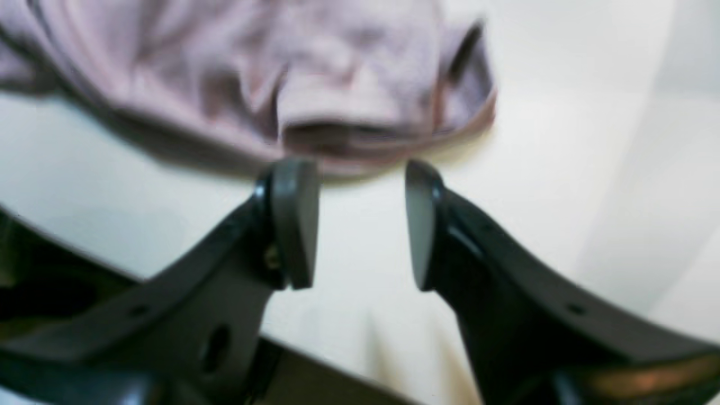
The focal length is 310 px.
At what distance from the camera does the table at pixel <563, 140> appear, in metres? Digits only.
0.219
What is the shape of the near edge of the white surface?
Straight
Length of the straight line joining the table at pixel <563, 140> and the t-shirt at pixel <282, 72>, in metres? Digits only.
0.200
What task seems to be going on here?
Folding or handling cloth
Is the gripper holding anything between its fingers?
No, the fingers are open with nothing between them.
